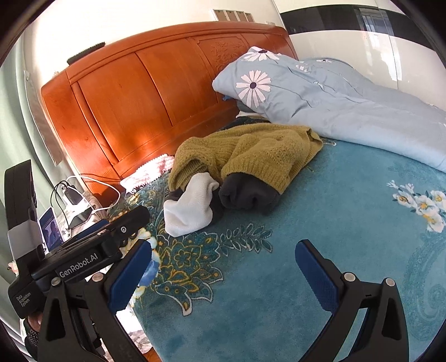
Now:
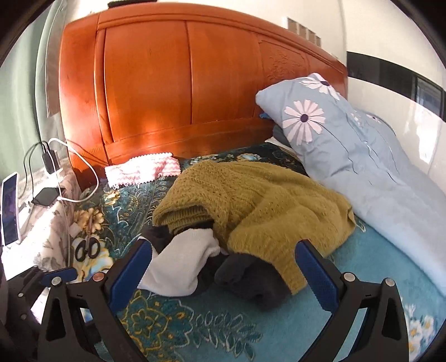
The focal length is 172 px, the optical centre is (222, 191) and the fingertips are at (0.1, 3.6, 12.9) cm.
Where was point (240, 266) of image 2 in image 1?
[232, 182]
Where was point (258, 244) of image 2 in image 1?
[237, 164]
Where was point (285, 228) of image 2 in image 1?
[252, 151]
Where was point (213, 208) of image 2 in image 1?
[202, 156]
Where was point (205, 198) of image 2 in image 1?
[195, 152]
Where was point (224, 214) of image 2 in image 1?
[211, 158]
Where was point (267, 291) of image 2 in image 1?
[258, 194]
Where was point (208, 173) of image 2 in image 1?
[194, 143]
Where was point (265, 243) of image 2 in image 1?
[241, 162]
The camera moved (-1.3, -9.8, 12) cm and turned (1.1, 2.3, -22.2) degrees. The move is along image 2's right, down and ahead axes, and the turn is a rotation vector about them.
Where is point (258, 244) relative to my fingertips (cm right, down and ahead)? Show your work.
Match in image 1: (237, 164)
Lens distortion: small
Without the rotation = (237, 164) rotated by (-1.1, -2.3, 22.2) degrees = (239, 174)
Disparity in y = 174 − 244 = -70 px
Pixels from centre = 174 − 191 = -17 px
Depth = (focal length × move down − pixels from centre × move ahead) / disparity = (172 × (-9.8) − (-17) × 12) / (-70) = (-1685.6 − (-204)) / (-70) = -1481.6 / (-70) = 21.2 cm
Right of the camera ≈ 4.8 cm
Down from the camera ≈ 6.9 cm
From the fingertips = (right, down, depth) − fingertips = (4.8, 6.9, 21.2) − (0.1, 3.6, 12.9) = (4.7, 3.3, 8.3) cm
Between the fingers? no
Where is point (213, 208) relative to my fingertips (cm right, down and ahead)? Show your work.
Match in image 1: (202, 156)
Lens distortion: small
Without the rotation = (202, 156) rotated by (-1.1, -2.3, 22.2) degrees = (209, 153)
Disparity in y = 153 − 208 = -55 px
Pixels from centre = 153 − 191 = -38 px
Depth = (focal length × move down − pixels from centre × move ahead) / disparity = (172 × (-9.8) − (-38) × 12) / (-55) = (-1685.6 − (-456)) / (-55) = -1229.6 / (-55) = 22.4 cm
Right of the camera = (x − centre x) × depth / focal length = (213 − 222) × 22.4 / 172 = -1.2 cm
Down from the camera = (y − centre y) × depth / focal length = (208 − 191) × 22.4 / 172 = 2.2 cm
From the fingertips = (right, down, depth) − fingertips = (-1.2, 2.2, 22.4) − (0.1, 3.6, 12.9) = (-1.3, -1.4, 9.5) cm
Between the fingers? no
